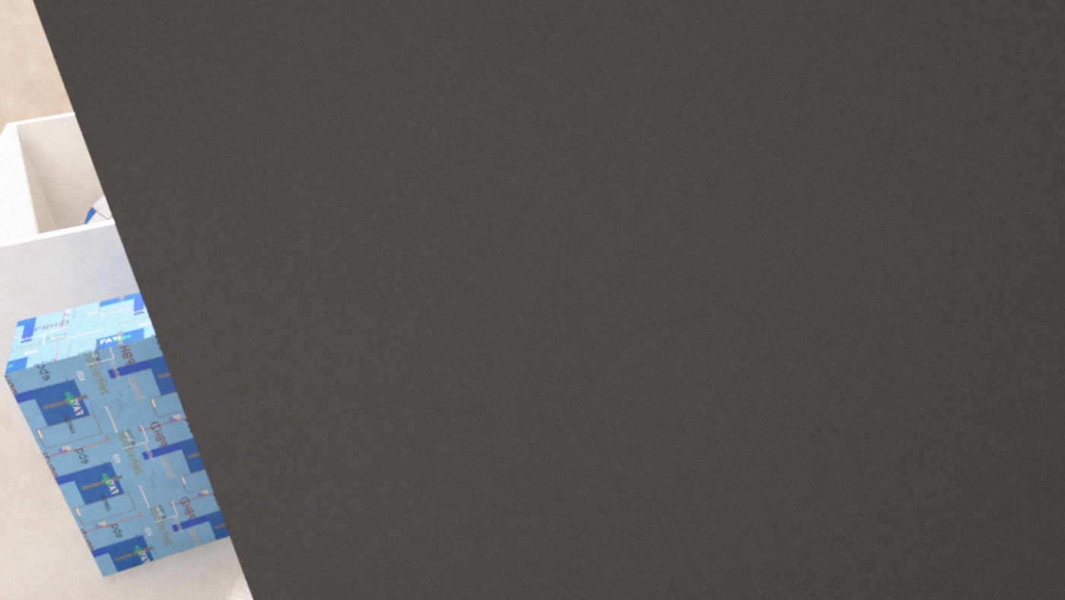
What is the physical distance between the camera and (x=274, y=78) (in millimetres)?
281

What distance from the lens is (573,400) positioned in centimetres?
30.8

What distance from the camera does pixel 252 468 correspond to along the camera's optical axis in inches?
15.72

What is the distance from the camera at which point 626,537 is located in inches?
13.21

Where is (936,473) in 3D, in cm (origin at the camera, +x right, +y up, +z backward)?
(12.9, -5.5, -27.1)

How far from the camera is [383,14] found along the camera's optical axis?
0.255 meters

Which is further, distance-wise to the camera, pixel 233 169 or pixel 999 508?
pixel 233 169

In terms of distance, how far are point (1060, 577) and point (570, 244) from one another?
19.2 cm

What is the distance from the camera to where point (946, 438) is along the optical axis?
0.863 feet

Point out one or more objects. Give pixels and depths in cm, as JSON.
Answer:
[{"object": "box", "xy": [113, 432], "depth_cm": 48.9}]

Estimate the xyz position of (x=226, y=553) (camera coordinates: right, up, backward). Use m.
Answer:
(-0.196, -0.162, -0.542)

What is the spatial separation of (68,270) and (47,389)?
14.9cm

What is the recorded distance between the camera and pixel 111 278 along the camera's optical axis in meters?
0.596

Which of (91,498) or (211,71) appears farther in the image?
(91,498)

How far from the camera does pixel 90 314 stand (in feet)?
1.635

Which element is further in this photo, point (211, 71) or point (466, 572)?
point (466, 572)

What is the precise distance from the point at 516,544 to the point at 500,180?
0.551 feet

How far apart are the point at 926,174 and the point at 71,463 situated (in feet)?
1.547
